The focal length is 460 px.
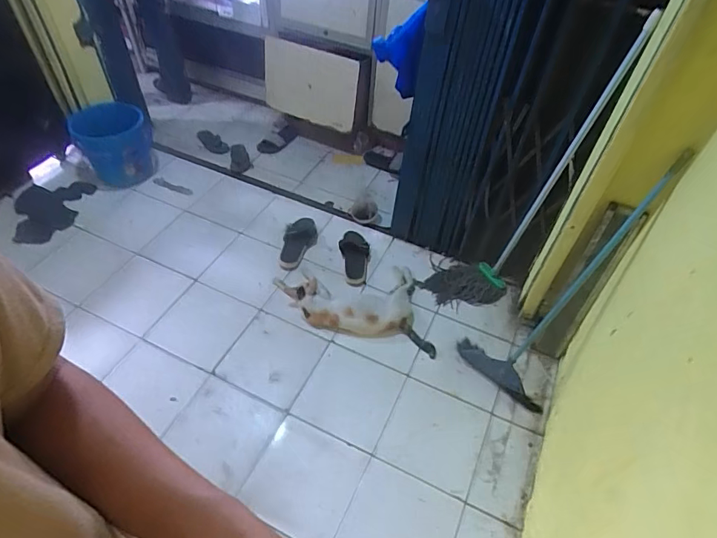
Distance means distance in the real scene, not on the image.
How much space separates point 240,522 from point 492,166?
1.627 metres

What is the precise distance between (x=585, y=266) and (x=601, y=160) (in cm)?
32.5

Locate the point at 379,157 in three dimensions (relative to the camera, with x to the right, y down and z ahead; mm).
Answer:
(111, -576, 2378)

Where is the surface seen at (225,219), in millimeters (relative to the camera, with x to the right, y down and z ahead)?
(-561, -208, 1936)

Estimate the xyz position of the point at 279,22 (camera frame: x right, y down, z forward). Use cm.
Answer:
(-37.5, -117.1, 217.7)

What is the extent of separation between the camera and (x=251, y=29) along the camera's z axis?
2.251 m

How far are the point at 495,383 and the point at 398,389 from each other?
33.2cm

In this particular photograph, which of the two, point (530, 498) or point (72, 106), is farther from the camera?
point (72, 106)

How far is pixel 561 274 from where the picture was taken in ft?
5.103

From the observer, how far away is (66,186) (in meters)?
1.981

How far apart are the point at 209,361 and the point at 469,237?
3.674ft

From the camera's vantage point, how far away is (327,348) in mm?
1604

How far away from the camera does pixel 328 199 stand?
2.098m

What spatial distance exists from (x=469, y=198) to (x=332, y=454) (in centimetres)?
110.8

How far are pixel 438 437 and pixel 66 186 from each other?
71.74 inches

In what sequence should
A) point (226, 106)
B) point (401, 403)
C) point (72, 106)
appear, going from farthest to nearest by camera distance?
point (226, 106) > point (72, 106) > point (401, 403)

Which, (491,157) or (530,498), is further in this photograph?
(491,157)

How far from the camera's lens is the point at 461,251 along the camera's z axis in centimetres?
190.7

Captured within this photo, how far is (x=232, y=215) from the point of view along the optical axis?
194.9 cm

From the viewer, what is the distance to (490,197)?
1.811 metres

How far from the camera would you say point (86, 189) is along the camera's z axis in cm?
198.0

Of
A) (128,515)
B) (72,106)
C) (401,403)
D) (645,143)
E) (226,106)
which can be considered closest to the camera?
(128,515)

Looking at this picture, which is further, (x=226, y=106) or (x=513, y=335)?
(x=226, y=106)
